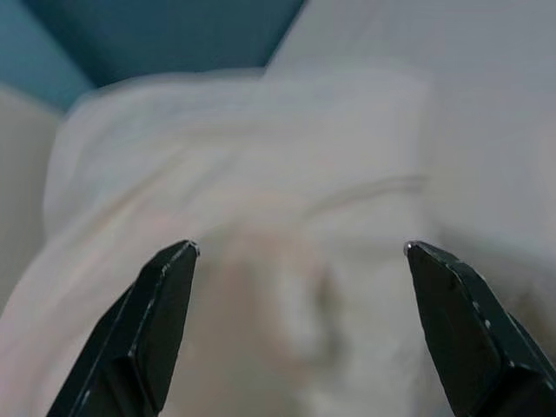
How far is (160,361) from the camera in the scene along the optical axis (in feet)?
0.260

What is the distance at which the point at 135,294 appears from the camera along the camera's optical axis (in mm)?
80

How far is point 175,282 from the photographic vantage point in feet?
0.298

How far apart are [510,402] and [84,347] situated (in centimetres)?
8.3

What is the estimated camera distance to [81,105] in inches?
11.71

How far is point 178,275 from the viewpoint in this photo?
95 millimetres

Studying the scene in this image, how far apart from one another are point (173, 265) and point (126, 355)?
0.028 meters

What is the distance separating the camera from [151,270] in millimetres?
87

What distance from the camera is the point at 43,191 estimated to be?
29.4 cm

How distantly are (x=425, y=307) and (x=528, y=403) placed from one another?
1.31 inches

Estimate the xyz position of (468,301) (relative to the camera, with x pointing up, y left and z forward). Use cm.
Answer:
(-2.1, -4.2, 7.9)

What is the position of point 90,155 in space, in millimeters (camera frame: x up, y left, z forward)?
(38, 140, 259)

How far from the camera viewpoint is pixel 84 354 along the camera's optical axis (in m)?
0.068

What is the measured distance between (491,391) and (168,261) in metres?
0.077

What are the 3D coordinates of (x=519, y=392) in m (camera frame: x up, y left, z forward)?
(-0.035, -0.045, 0.066)

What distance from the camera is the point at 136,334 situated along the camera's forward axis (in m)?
0.071
